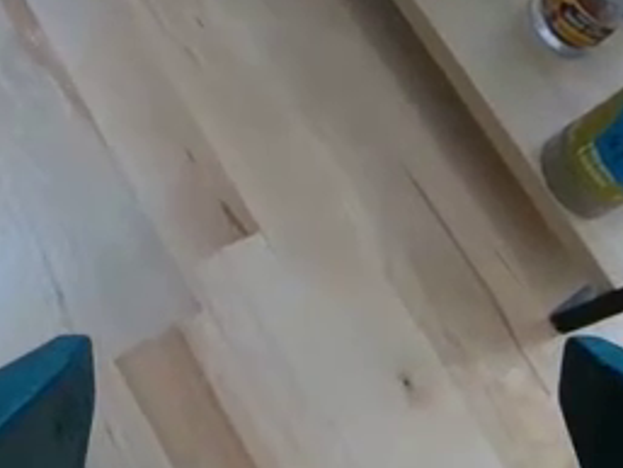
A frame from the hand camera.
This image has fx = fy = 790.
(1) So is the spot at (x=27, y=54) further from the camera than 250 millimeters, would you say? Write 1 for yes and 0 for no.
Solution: 1
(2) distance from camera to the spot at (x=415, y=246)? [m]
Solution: 0.382
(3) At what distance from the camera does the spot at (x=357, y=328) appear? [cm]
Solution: 35.3
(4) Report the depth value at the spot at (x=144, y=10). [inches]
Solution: 14.6
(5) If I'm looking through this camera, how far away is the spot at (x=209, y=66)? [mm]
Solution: 372
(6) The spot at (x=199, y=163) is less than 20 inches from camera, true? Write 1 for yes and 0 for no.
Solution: 1
